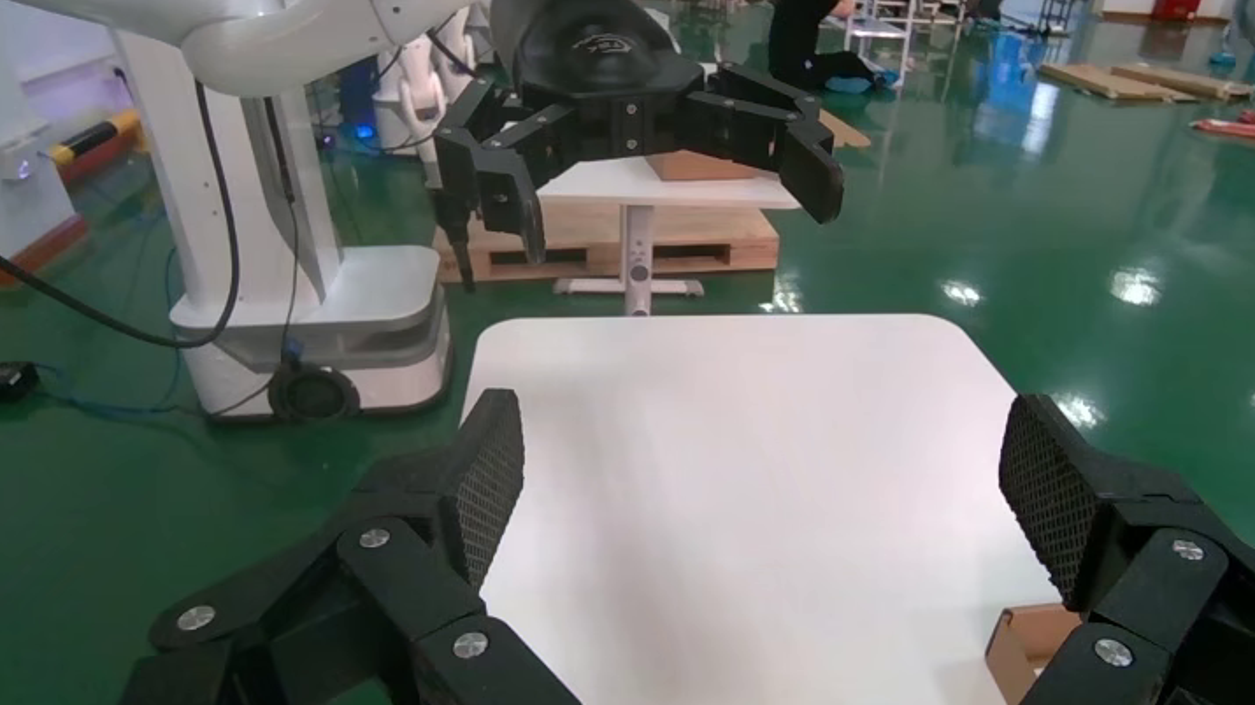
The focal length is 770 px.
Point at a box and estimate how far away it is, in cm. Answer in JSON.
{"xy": [1025, 644], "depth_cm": 51.4}
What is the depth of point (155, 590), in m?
1.485
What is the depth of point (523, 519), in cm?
66.3
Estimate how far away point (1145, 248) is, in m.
3.038
